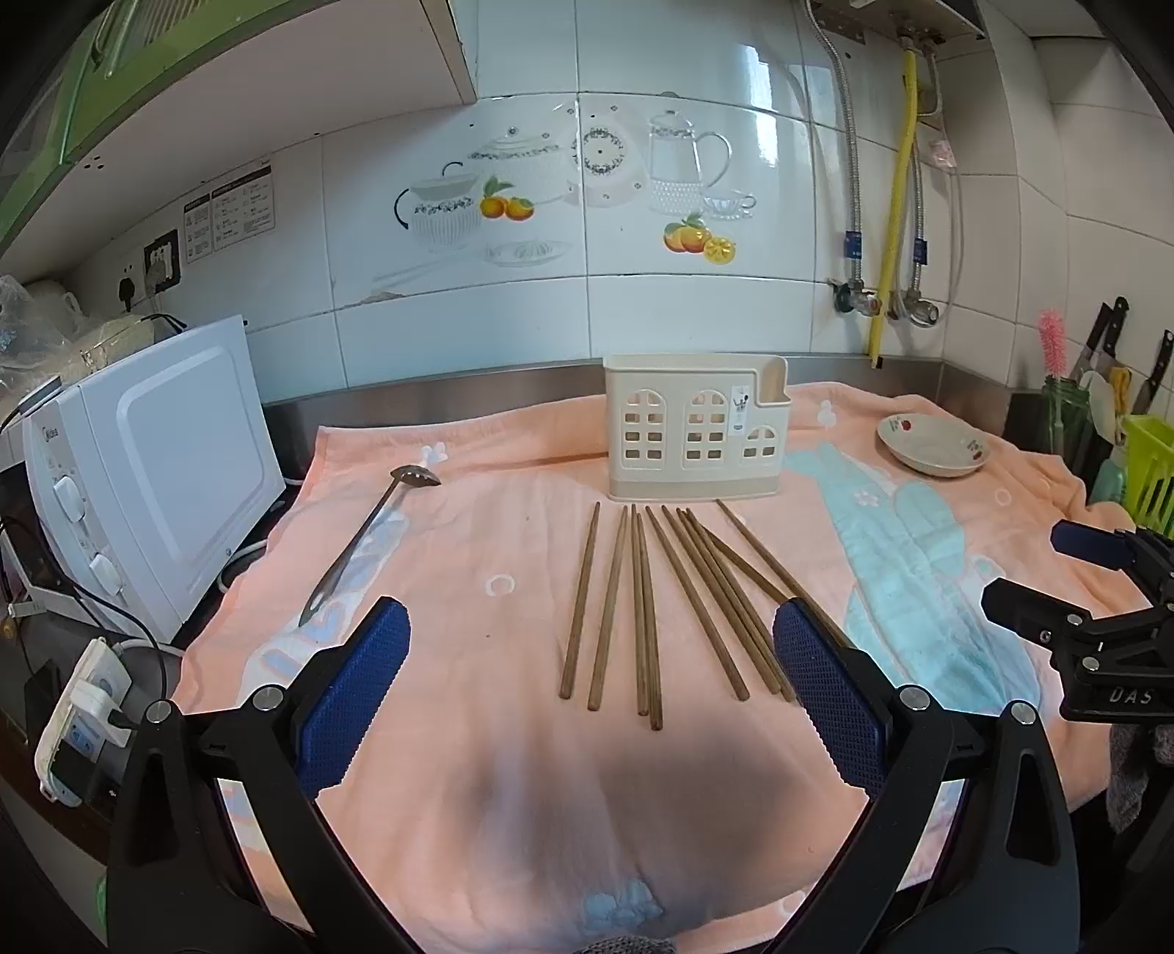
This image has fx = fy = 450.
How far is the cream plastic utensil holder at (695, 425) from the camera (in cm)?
47.2
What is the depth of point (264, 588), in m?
0.334
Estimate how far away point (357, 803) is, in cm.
17.8
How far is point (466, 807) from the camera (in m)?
0.187
